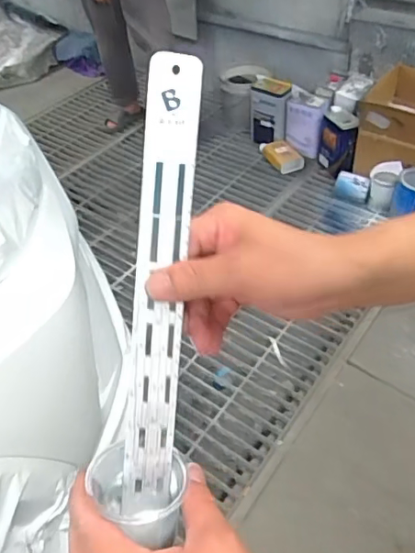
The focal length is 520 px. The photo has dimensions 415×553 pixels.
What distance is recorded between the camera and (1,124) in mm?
954

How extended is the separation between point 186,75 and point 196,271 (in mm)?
126

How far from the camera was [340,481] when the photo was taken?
141.1cm

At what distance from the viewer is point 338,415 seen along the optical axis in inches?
59.24

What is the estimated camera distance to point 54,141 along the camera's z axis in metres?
2.53

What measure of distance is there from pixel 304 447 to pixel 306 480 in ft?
0.28

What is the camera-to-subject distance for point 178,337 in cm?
34.6

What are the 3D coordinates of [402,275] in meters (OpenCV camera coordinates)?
(0.129, -0.002, 0.347)

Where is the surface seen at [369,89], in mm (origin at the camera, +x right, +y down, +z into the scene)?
(675, -790, 2144)

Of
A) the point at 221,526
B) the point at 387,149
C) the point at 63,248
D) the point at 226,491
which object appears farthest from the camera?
the point at 387,149

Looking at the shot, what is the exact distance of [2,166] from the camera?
85.5 centimetres

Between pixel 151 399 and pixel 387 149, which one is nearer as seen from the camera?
pixel 151 399

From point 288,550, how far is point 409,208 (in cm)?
119.4

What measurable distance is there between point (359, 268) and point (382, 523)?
1.22 metres

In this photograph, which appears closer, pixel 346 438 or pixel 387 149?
pixel 346 438

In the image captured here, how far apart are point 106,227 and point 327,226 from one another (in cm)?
90.4

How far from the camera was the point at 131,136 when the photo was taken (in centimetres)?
252.2

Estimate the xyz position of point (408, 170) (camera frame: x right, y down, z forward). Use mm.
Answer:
(759, -411, 1967)

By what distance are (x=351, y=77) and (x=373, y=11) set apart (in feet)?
0.92

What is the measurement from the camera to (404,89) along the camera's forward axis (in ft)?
6.61

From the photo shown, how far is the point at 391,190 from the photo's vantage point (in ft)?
6.65

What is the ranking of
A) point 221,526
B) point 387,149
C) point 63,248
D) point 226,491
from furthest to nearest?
point 387,149 → point 226,491 → point 63,248 → point 221,526

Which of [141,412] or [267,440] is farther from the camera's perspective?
[267,440]
